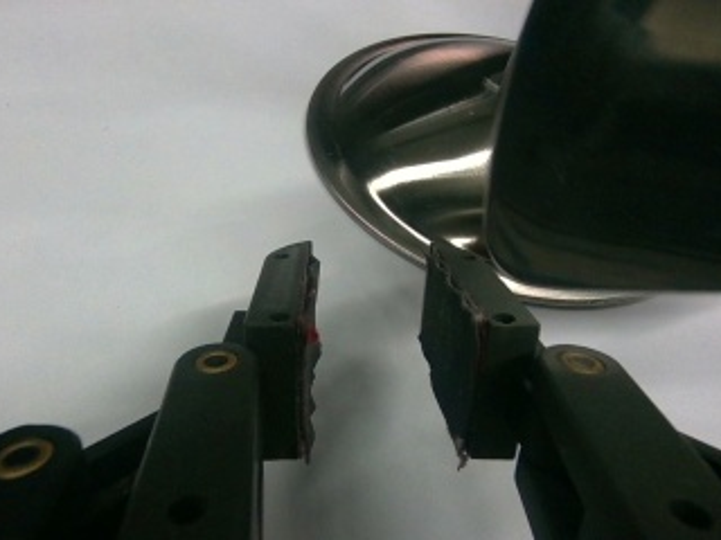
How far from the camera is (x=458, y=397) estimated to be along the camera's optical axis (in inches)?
3.23

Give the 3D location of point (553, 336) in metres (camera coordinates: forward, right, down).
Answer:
(0.133, 0.050, 0.018)

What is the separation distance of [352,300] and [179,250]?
0.05 metres

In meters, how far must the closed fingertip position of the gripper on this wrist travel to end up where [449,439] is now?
0.04

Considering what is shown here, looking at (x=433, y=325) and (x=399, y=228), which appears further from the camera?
(x=399, y=228)

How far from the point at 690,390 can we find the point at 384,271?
8.5 cm

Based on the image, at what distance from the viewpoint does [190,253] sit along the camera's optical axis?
136mm

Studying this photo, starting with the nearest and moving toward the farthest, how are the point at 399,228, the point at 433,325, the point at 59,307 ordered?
the point at 433,325, the point at 59,307, the point at 399,228

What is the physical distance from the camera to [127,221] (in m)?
0.14

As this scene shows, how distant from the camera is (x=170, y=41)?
199 millimetres

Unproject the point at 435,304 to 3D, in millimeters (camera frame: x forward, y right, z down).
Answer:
(96, 14, 7)

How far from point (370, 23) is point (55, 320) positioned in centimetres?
18.9

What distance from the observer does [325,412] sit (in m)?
0.11

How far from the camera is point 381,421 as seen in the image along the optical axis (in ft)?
0.38

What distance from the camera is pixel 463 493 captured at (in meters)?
0.11

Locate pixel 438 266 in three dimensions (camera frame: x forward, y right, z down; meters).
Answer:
(0.096, 0.015, -0.001)

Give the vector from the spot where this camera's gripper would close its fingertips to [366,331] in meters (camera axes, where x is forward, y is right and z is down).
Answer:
(0.017, 0.000, 0.014)

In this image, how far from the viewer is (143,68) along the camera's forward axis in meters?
0.18

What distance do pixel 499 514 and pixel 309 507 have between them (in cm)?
4.1

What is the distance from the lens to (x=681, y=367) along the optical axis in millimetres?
137

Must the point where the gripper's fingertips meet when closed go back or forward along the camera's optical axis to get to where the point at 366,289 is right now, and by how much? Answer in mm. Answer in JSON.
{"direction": "forward", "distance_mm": 25}

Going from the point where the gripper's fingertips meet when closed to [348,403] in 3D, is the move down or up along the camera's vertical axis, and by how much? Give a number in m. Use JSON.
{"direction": "down", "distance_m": 0.030}

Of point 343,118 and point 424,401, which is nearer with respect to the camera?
point 424,401

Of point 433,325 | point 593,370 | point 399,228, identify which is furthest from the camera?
point 399,228

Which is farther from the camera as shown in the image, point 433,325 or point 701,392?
point 701,392

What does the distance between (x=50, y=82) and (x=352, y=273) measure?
138mm

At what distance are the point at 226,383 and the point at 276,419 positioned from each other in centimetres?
1.4
